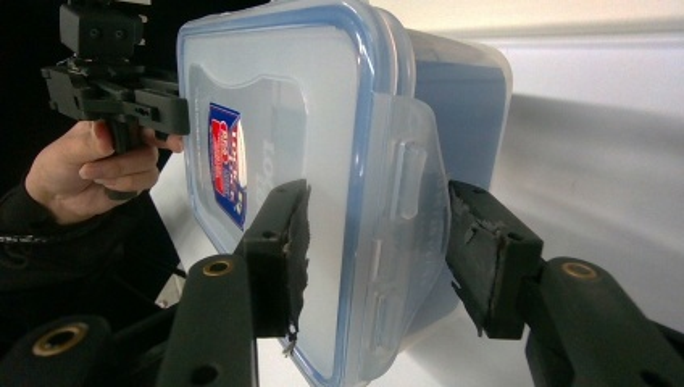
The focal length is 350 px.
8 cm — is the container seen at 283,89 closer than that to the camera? no
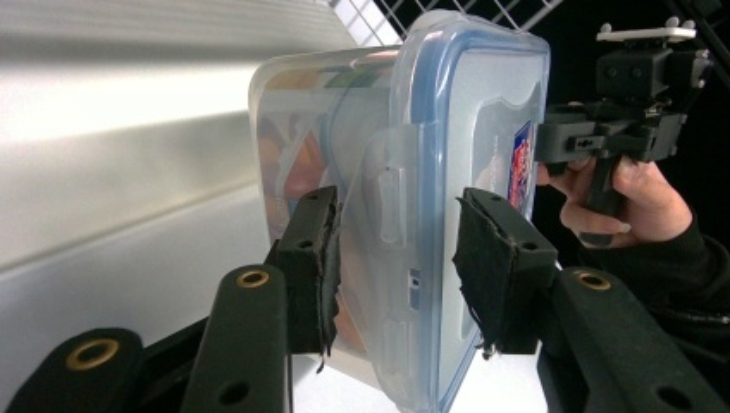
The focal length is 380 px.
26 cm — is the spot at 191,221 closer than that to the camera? yes
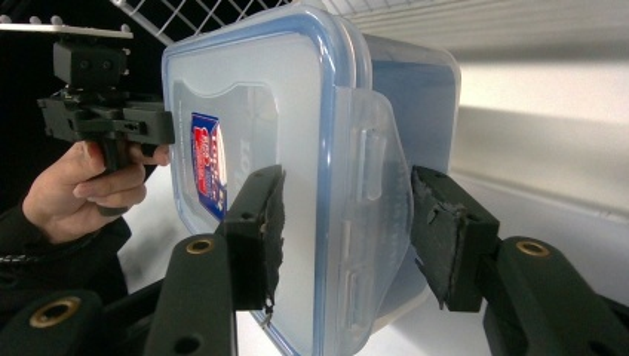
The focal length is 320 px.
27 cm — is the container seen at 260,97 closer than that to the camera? yes
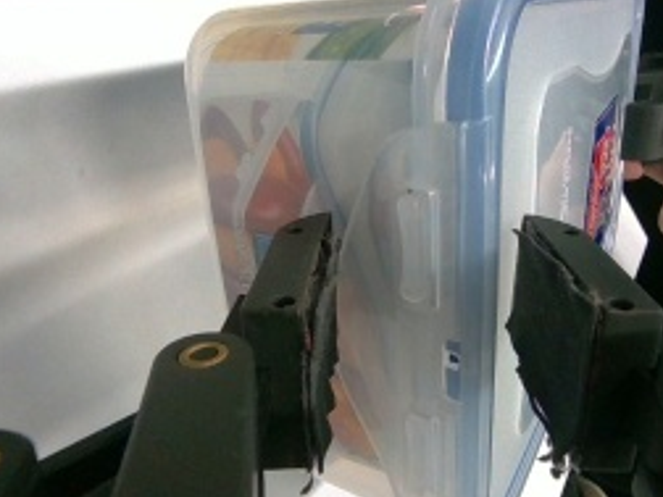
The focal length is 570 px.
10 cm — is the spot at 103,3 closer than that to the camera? no
